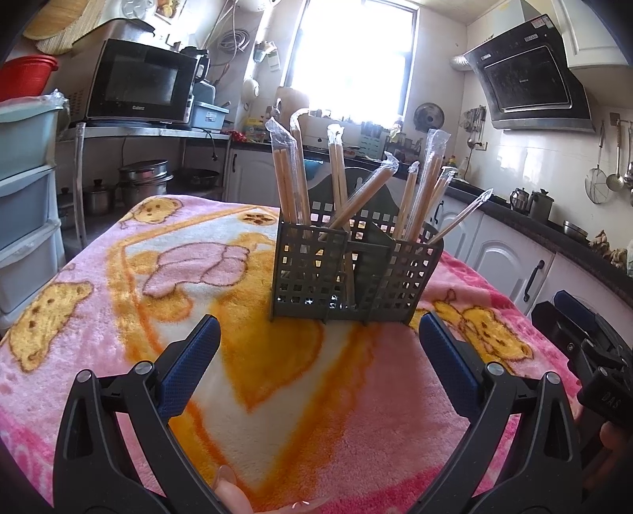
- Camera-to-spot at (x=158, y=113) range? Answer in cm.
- 59.3 centimetres
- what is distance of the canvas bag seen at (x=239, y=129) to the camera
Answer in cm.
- not visible
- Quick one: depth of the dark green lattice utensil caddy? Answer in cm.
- 25.1 centimetres
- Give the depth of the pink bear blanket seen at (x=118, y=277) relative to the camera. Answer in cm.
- 23.9 centimetres
